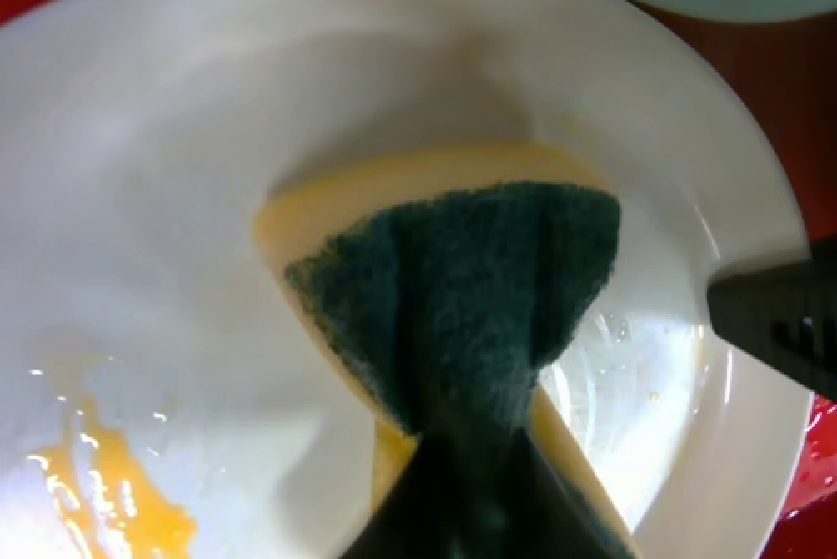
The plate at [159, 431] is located 5.9 cm from the end effector's fingertips.
